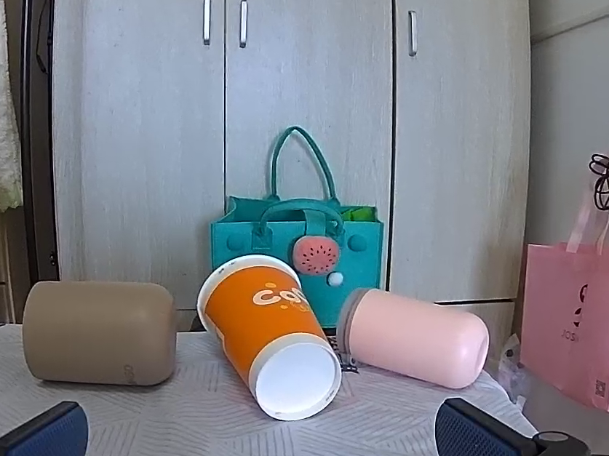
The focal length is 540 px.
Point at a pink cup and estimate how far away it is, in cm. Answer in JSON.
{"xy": [428, 342], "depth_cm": 38.8}
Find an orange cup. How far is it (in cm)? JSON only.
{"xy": [251, 302], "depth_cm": 38.9}
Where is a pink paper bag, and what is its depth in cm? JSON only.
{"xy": [582, 339], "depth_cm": 82.3}
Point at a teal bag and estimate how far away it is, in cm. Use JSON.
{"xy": [255, 227], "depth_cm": 90.2}
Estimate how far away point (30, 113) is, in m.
1.086
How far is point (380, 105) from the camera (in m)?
1.065
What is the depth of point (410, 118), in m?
1.078
